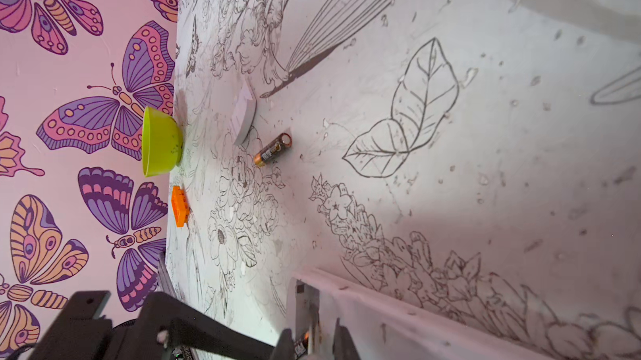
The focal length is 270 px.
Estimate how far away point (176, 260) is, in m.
0.50
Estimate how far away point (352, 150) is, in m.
0.14
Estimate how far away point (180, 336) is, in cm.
13.2
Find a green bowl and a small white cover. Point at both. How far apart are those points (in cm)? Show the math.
Green bowl: pixel (160, 142), depth ≈ 42.6 cm
Small white cover: pixel (243, 118), depth ≈ 23.5 cm
Difference across the image ≈ 18.2 cm
Depth difference = 42.6 − 23.5 = 19.1 cm
Total distance = √(difference across the image² + depth difference²) = √(18.2² + 19.1²) = 26.4 cm
